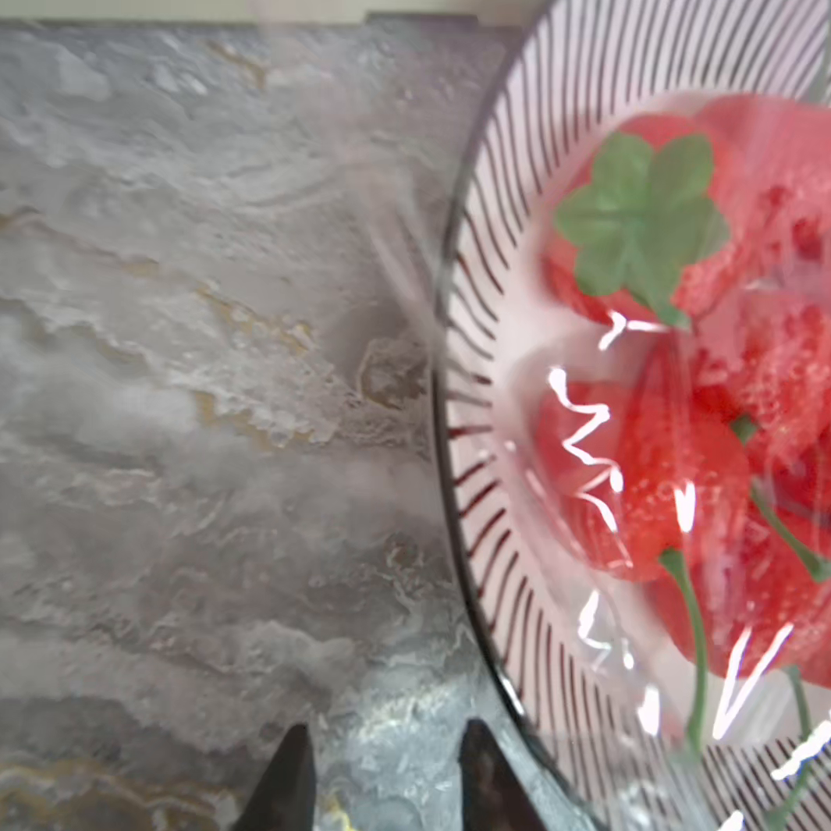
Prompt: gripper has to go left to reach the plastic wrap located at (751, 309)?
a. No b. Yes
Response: a.

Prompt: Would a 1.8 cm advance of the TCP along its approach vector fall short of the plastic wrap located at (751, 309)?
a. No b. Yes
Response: b.

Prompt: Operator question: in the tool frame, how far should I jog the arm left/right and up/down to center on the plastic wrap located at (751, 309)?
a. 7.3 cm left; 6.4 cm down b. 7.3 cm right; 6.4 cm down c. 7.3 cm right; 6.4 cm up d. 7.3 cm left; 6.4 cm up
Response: c.

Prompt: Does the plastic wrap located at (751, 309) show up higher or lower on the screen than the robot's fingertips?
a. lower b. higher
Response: b.

